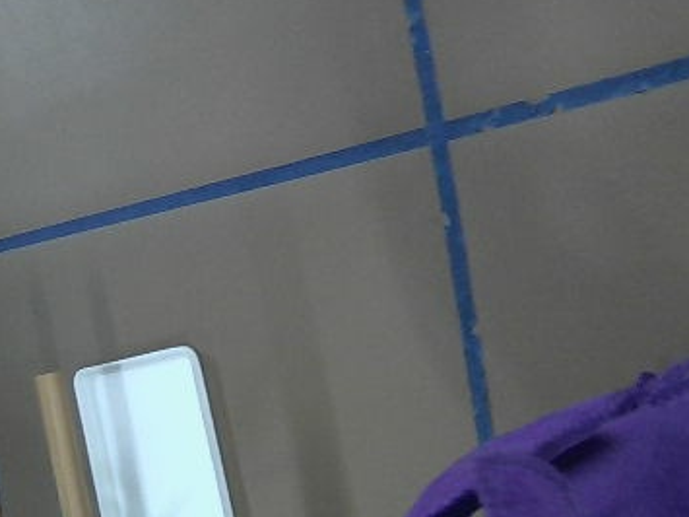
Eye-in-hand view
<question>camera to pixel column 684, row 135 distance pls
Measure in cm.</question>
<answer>41.8 centimeters</answer>
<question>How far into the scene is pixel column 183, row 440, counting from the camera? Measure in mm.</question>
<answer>566 millimeters</answer>
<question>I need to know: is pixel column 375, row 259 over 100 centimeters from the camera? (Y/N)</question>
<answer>N</answer>
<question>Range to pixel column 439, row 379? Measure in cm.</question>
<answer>48.0 centimeters</answer>
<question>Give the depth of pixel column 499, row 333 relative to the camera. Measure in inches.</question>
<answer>18.2 inches</answer>
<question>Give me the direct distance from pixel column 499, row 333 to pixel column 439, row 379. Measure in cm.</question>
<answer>4.2 centimeters</answer>
